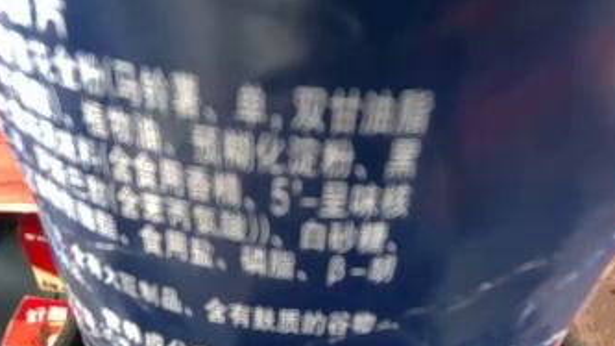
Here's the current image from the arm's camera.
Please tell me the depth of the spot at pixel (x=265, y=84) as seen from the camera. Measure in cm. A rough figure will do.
4
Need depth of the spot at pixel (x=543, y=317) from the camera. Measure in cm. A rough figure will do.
6
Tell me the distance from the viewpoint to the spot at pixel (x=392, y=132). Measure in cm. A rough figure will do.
4
